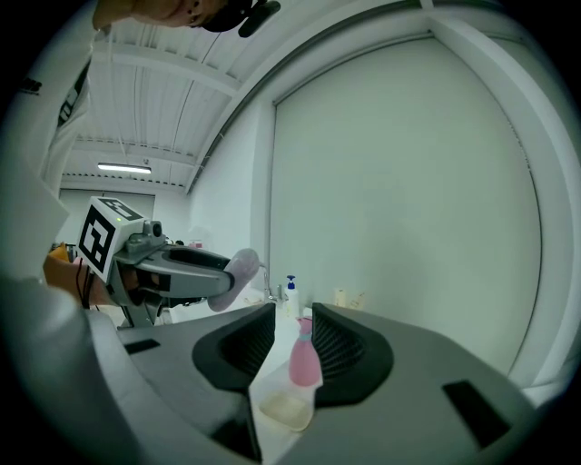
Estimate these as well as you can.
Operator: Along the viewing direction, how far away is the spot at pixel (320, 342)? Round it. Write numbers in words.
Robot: Nine centimetres.
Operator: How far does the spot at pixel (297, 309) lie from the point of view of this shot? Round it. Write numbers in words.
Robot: Fifty-six centimetres.
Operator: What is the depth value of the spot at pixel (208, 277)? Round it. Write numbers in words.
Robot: Twelve centimetres.
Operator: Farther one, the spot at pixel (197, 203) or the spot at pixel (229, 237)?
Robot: The spot at pixel (197, 203).
